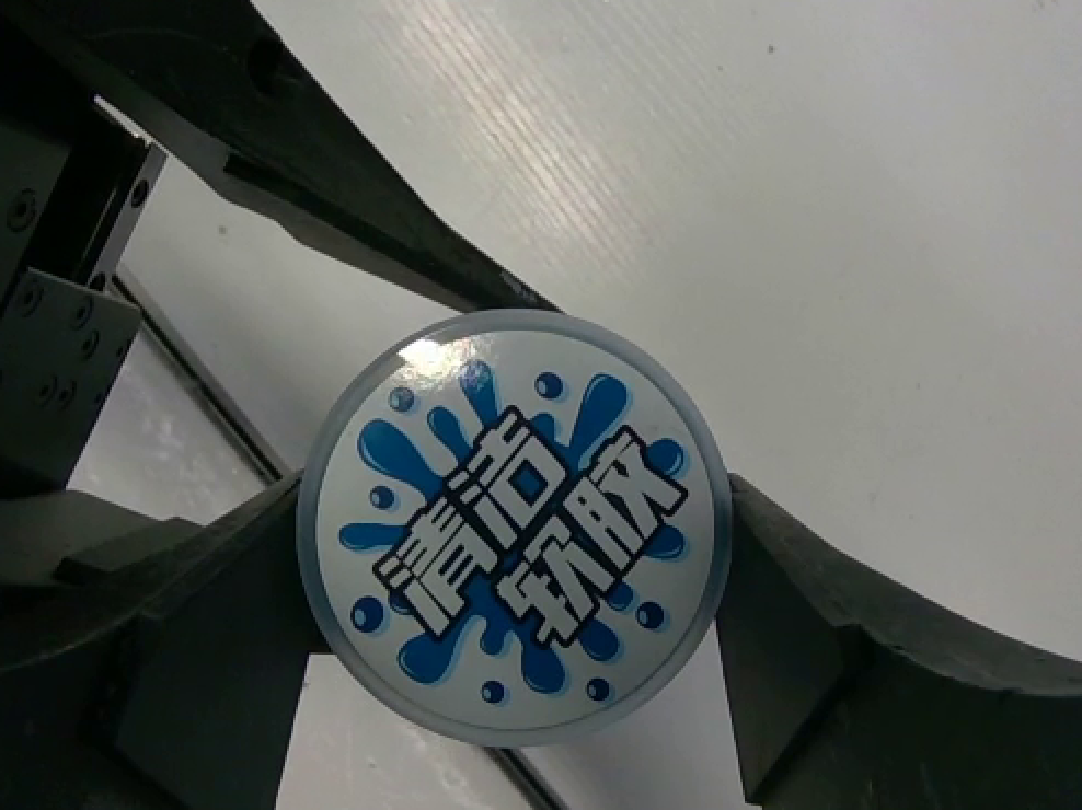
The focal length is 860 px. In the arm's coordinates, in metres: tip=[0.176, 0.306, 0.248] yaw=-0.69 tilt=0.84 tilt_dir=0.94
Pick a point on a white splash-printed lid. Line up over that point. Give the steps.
White splash-printed lid: at (513, 517)
Spot straight below the gripper: (515, 491)
Gap right in the picture ≈ 0.002 m
Gap up in the picture ≈ 0.001 m
Picture right, in the arm's axes = (cos(yaw), sin(yaw)) = (cos(-0.69), sin(-0.69)) = (0.771, -0.637)
Picture up, in the arm's axes = (-sin(yaw), cos(yaw)) = (0.637, 0.771)
Move = gap right × picture right + gap up × picture up = 0.002 × (0.771, -0.637) + 0.001 × (0.637, 0.771) = (0.002, -0.001) m
Goal = tip + move = (0.176, 0.306) + (0.002, -0.001) = (0.178, 0.305) m
Length of the move = √(0.002² + (-0.001)²) = 0.002 m
Already lined up (within 0.02 m)? 0.002 < 0.02, so yes
